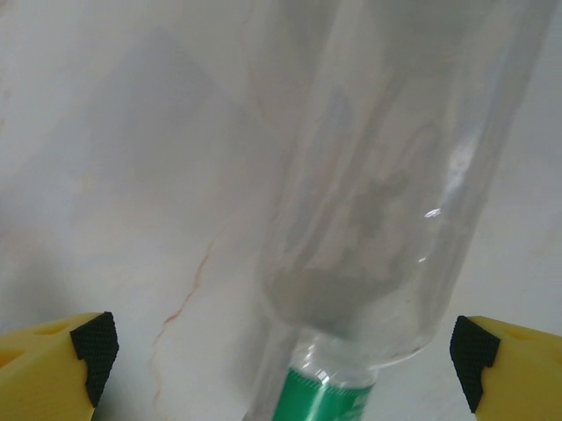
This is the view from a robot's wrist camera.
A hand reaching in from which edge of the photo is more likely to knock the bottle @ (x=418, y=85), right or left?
right
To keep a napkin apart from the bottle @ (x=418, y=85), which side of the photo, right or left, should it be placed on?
left
